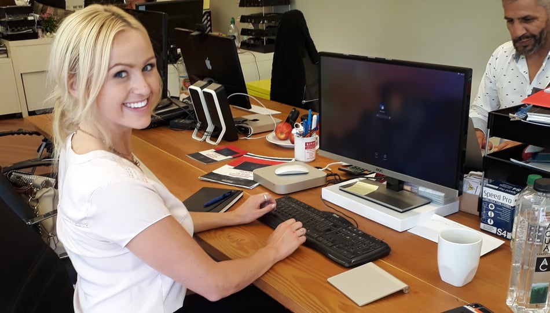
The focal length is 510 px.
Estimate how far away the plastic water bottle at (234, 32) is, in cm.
492.2
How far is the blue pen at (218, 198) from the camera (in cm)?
168.8
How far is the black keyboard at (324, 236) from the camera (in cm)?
138.1
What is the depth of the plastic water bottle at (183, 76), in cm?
333.0
